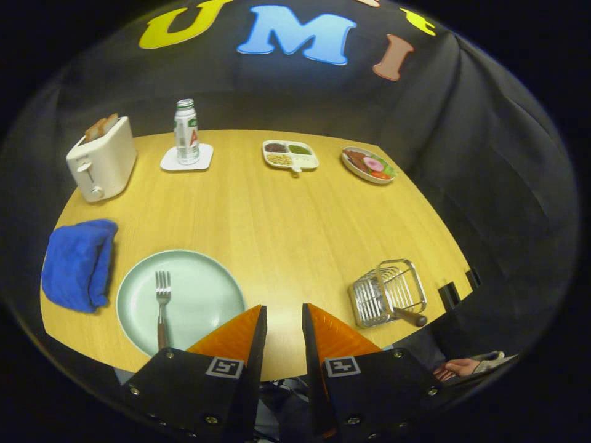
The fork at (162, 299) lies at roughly 22.2cm from the camera.
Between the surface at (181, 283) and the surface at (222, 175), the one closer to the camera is the surface at (181, 283).
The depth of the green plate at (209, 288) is 25.9cm.
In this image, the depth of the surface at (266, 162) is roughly 52.2cm.
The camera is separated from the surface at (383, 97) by 59.0cm.
